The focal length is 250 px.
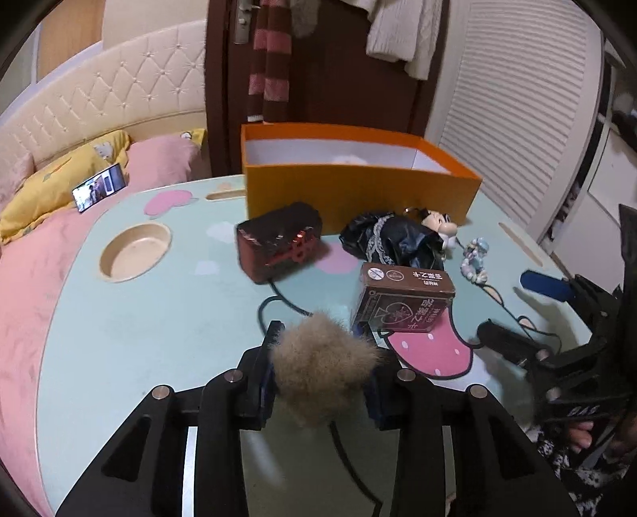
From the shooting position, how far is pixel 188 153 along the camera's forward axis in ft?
2.008

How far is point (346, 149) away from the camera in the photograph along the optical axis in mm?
290

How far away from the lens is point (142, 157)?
0.532 metres

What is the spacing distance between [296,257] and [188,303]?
8.1 cm

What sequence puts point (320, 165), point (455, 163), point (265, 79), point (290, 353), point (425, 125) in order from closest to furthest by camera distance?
point (290, 353), point (320, 165), point (455, 163), point (265, 79), point (425, 125)

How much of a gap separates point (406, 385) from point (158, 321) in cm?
14.8

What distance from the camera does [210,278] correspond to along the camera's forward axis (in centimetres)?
16.5

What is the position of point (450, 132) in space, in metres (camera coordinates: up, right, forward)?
(0.464, 0.479, 0.721)

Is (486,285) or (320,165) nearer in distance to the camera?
(320,165)

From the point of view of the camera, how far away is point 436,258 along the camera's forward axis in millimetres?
147

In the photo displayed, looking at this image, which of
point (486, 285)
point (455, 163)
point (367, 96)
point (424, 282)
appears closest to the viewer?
point (424, 282)

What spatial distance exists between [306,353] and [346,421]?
0.212 ft

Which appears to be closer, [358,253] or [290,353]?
[290,353]

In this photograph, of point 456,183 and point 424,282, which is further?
point 456,183

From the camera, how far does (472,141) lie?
24.54 inches

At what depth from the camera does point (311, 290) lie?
6.58 inches

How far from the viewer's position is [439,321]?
0.517 ft

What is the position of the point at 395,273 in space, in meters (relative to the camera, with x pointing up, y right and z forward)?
(-0.008, 0.042, 0.129)

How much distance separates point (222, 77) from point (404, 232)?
780 millimetres

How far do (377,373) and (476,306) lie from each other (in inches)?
5.66

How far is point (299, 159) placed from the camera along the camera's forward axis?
0.926 ft

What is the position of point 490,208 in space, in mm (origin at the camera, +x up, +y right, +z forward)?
(84, 283, 326)

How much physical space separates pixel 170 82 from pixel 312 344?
89.5 cm
